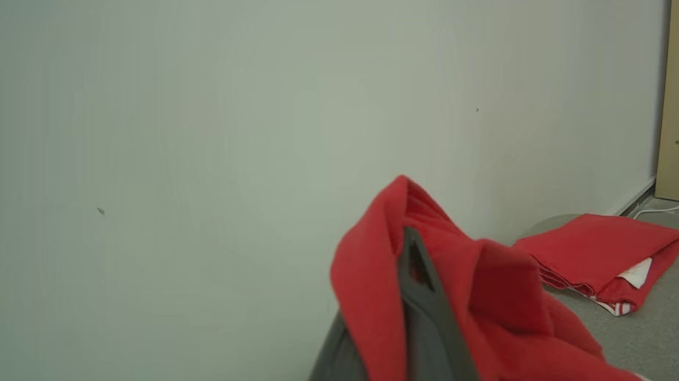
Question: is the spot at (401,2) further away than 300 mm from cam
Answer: yes

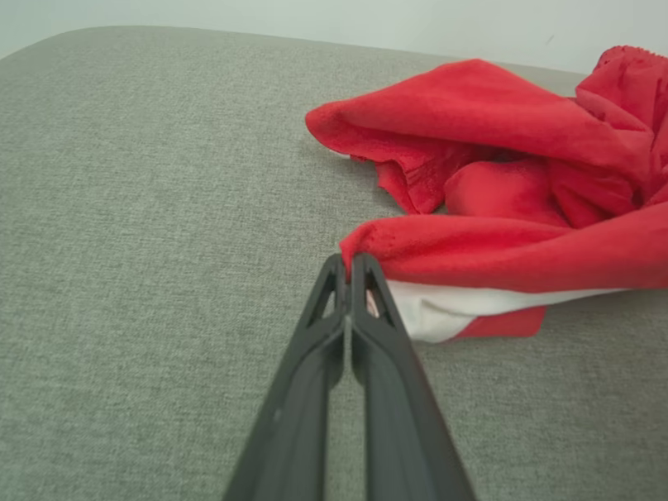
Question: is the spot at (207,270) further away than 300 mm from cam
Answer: no

